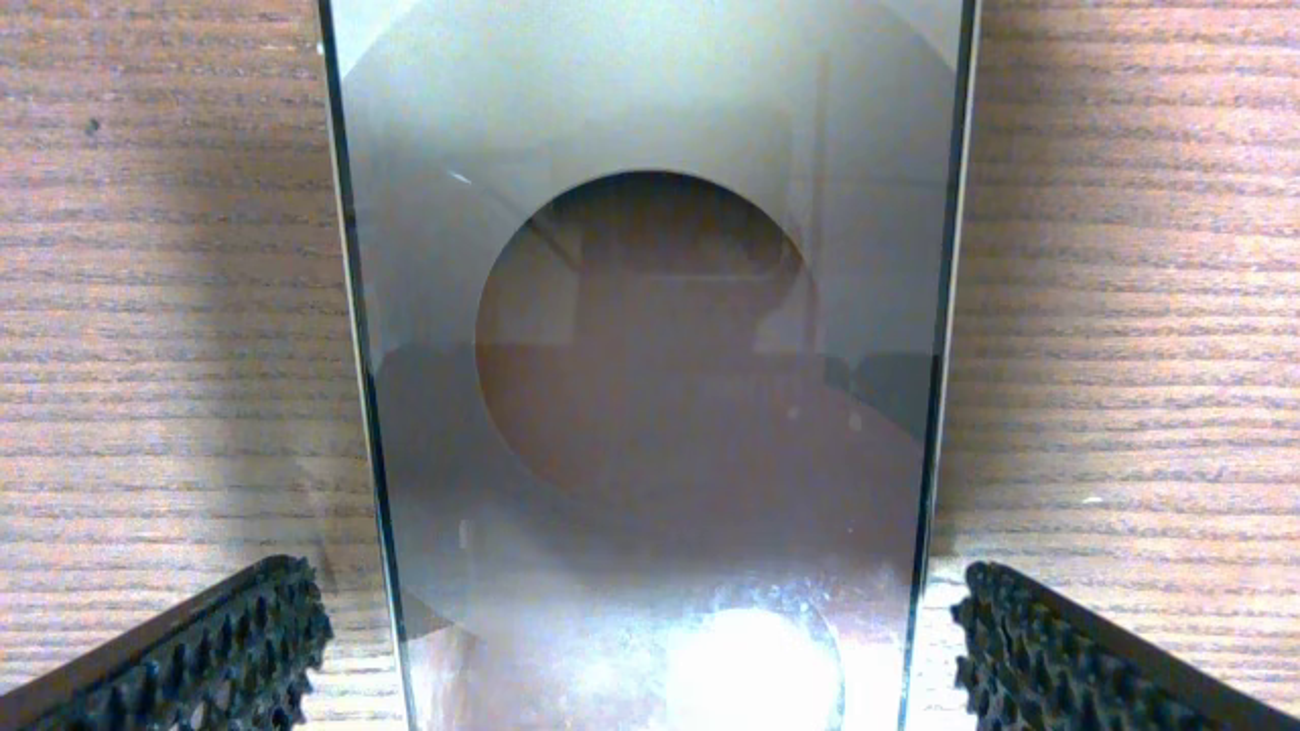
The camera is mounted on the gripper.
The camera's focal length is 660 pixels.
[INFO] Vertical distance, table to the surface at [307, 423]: 0 centimeters
